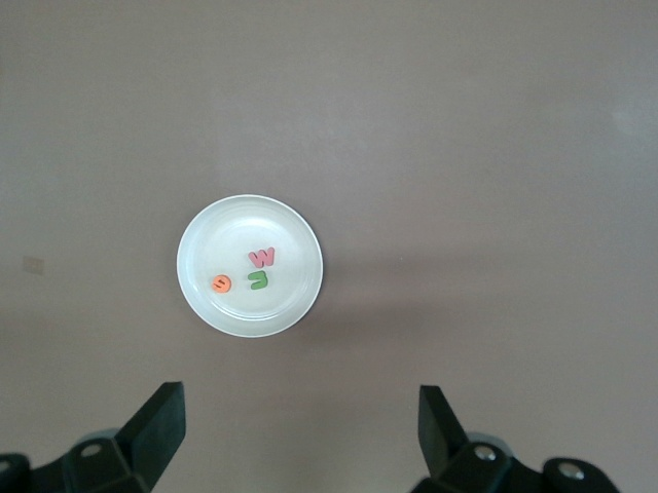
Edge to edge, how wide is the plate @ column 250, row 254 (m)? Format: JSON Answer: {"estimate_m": 0.197}
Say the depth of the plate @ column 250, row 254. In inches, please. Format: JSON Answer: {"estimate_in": 21.8}
